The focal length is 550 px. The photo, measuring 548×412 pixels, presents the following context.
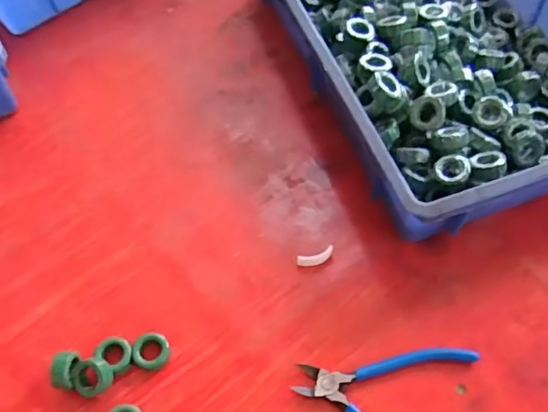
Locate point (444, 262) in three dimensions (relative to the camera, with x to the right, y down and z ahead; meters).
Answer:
(0.157, 0.054, 0.492)

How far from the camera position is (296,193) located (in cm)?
53.9

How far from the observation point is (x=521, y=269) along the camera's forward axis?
0.486 meters

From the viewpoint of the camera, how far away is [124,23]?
2.282 feet

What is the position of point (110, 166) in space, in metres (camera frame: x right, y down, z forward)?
(-0.163, -0.035, 0.574)

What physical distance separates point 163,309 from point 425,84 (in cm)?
31.8

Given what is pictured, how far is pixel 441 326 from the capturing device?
0.458 m

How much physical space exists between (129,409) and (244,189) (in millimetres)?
230

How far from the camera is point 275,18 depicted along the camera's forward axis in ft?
2.209

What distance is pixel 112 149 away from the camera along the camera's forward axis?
586mm

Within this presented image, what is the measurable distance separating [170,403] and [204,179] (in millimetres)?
222

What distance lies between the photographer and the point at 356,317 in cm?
47.1

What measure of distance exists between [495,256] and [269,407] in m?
0.248

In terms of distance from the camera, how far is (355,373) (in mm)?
432

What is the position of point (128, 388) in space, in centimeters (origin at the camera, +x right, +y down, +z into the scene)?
(-11.9, 15.2, 44.0)

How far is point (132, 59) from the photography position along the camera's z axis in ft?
2.156

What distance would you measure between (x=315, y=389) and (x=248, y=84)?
34.7 centimetres
